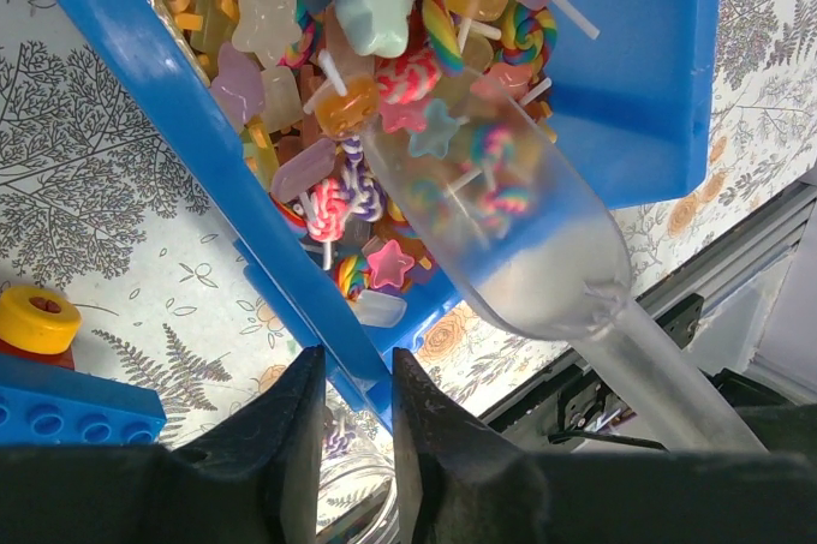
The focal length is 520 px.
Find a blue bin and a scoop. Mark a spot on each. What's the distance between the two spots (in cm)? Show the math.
Blue bin: at (631, 77), depth ≈ 17.6 cm
Scoop: at (507, 215), depth ≈ 16.6 cm
Difference across the image ≈ 6.7 cm
Depth difference = 17.6 - 16.6 = 1.0 cm
Total distance = √(difference across the image² + depth difference²) = √(6.7² + 1.0²) = 6.8 cm
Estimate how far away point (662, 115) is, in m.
0.177
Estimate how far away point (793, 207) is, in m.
0.571
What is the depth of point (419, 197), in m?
0.170
